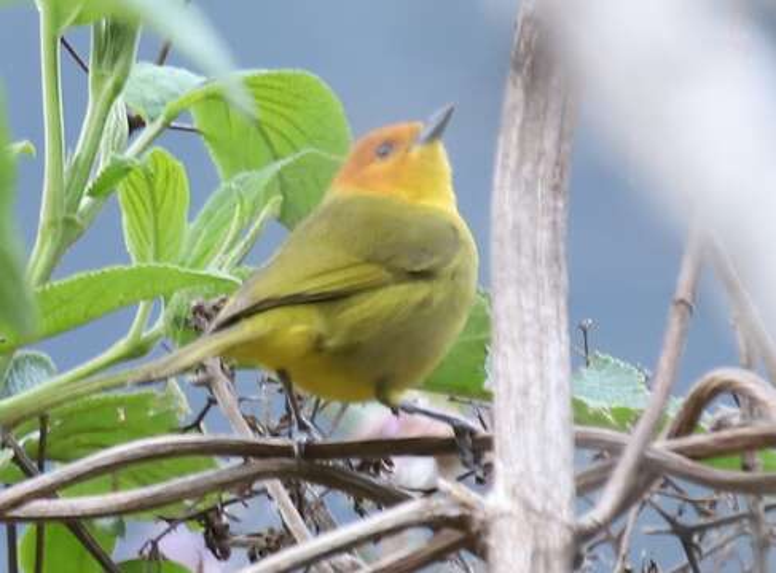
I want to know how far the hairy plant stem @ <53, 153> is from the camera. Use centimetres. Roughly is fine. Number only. 61
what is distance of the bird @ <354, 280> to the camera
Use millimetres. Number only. 749
